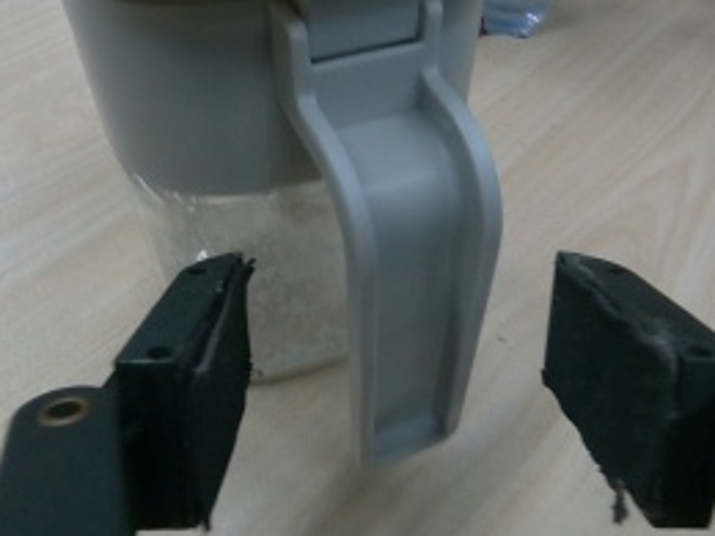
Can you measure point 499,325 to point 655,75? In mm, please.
170

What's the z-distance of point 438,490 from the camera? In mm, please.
140

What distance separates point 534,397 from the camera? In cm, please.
15.6

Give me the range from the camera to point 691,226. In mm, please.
200

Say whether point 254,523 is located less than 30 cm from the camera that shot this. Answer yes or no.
Yes.

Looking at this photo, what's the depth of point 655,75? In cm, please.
26.5

